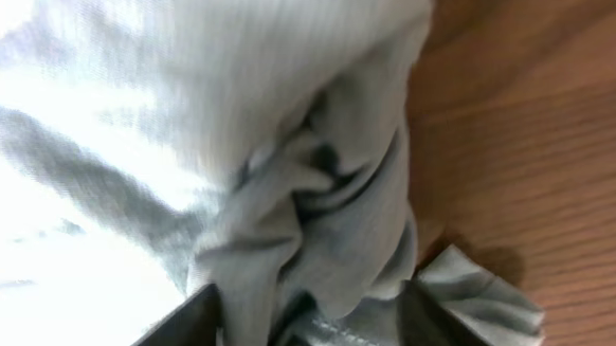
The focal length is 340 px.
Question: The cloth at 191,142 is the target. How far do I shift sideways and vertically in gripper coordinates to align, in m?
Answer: 0.034 to the left and 0.041 up

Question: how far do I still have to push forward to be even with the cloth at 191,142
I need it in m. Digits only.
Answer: 0.024

